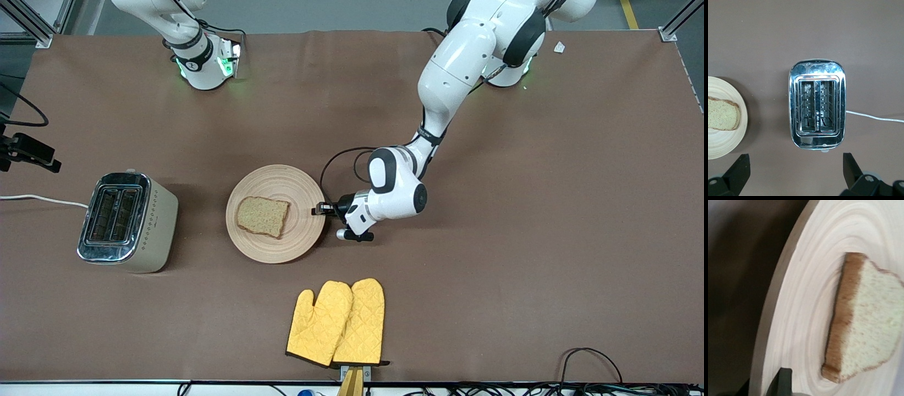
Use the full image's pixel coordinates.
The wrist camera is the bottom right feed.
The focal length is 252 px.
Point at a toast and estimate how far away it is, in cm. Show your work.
Location: (868, 321)
Endpoints: (857, 373), (878, 268)
Size in the image = √((878 - 857)² + (373 - 268)²) = 107 px
Actual size ≈ 10.9 cm
Depth = focal length · actual size / size in the image = 252 · 10.9 / 107 = 25.7 cm
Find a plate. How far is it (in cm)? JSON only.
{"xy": [836, 237], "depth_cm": 20.2}
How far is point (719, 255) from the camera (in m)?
0.137
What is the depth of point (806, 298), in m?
0.192
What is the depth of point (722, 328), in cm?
15.2
